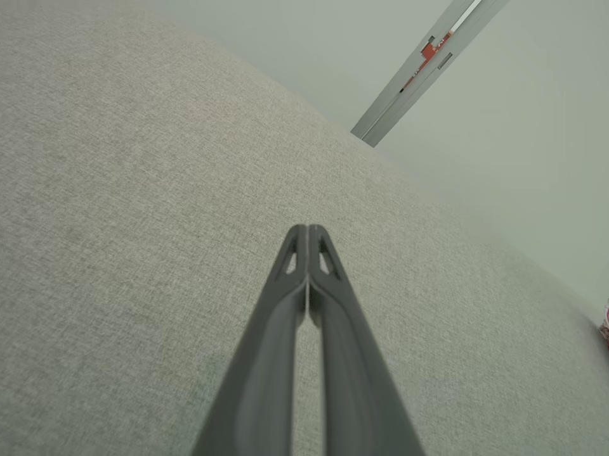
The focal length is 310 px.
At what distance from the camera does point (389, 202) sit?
336 mm

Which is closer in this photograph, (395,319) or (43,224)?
(43,224)

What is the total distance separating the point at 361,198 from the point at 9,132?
268 millimetres

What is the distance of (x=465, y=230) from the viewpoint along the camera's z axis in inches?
16.13

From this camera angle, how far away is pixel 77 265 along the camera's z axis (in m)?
0.144

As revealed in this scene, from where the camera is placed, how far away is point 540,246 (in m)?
0.848

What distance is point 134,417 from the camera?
0.127m

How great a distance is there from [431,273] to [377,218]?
0.071m

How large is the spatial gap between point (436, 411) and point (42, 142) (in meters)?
0.295

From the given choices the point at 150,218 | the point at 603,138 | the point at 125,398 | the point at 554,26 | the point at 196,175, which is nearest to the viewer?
the point at 125,398

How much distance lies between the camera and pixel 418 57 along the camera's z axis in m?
0.615

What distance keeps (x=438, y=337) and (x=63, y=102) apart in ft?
1.045

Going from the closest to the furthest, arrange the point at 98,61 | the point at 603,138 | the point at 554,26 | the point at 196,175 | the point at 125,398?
the point at 125,398 → the point at 196,175 → the point at 98,61 → the point at 554,26 → the point at 603,138

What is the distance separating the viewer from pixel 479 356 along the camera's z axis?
0.260 meters

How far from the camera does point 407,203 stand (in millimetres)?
360

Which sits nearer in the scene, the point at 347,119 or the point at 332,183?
the point at 332,183

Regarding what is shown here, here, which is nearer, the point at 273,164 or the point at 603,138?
the point at 273,164

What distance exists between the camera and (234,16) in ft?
2.016

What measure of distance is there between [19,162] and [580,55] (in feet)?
2.758

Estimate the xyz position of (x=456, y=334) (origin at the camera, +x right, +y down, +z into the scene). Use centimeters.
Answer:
(12.5, 8.8, 25.9)

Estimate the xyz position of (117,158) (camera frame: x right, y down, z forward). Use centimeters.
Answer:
(-11.7, -4.4, 18.8)

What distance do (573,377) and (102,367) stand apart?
0.435 metres

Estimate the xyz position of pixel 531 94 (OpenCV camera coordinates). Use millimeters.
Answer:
(465, -273, 620)
